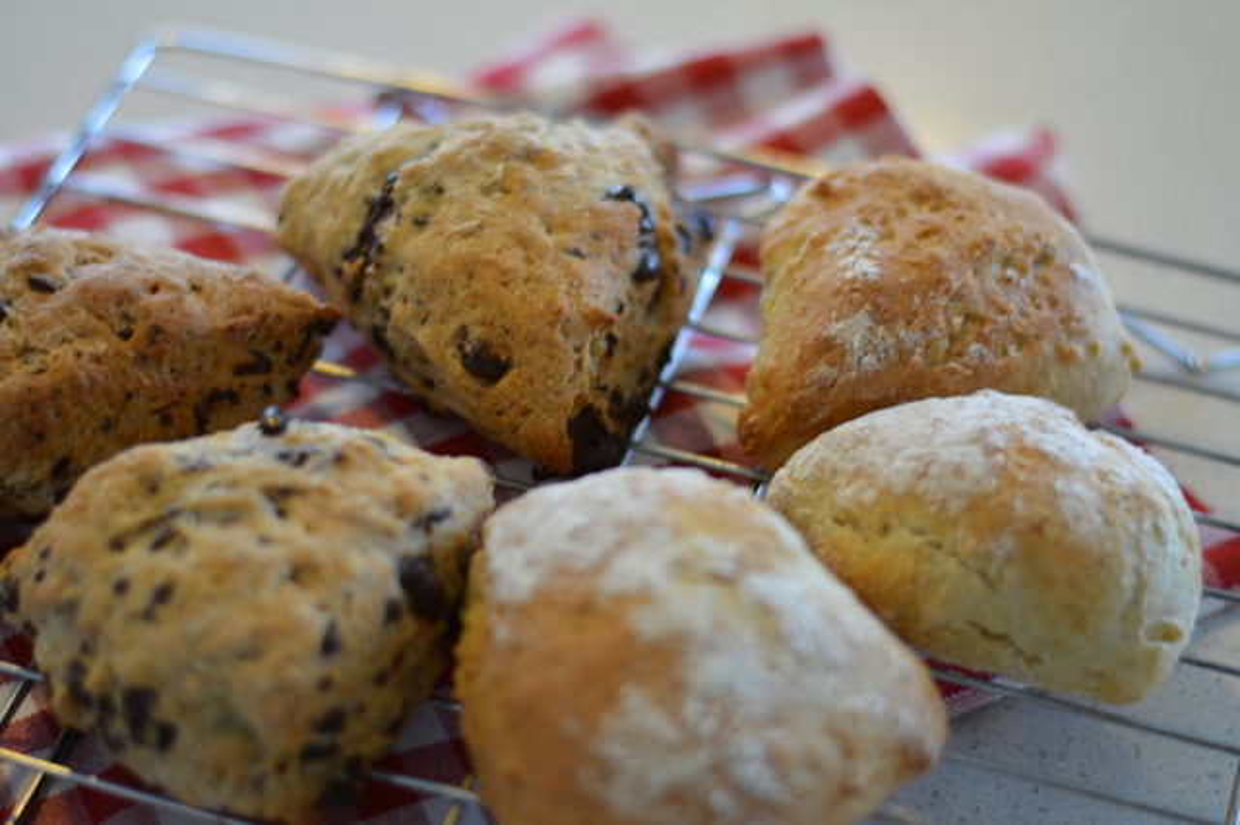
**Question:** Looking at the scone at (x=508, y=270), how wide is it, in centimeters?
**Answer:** My estimate is 7.8 cm.

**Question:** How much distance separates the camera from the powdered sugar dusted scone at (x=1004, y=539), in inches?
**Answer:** Around 9.8 in.

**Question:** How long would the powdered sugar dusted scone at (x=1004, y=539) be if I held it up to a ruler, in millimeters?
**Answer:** 70 mm, roughly.

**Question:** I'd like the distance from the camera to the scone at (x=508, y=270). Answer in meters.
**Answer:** 0.285 m.

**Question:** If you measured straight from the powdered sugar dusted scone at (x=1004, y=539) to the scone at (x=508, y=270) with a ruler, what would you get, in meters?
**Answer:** 0.101 m or so.

